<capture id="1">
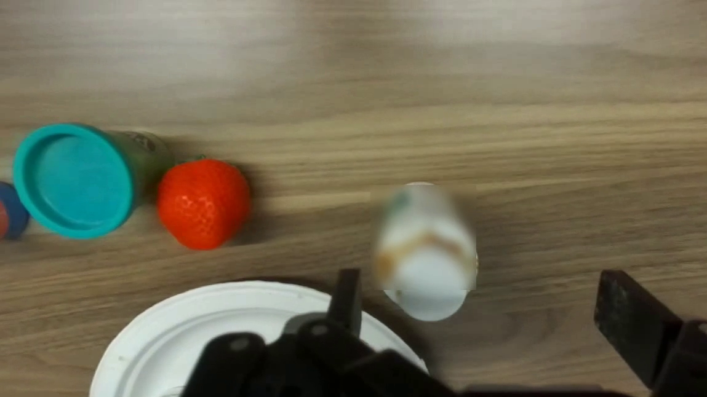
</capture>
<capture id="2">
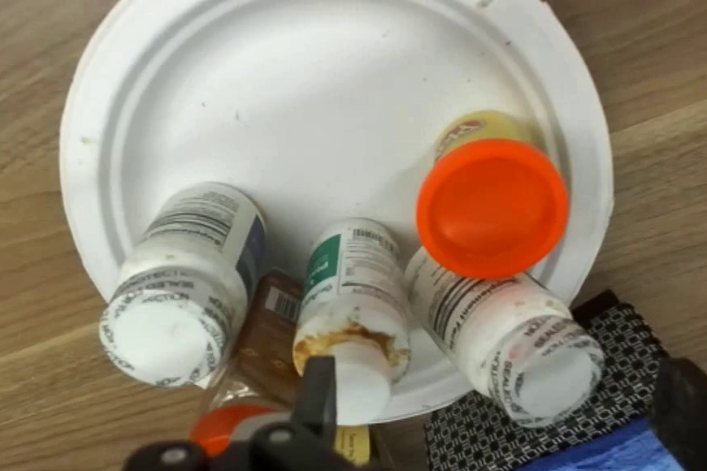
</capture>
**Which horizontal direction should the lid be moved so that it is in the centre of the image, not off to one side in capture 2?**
left

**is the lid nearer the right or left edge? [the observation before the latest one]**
left

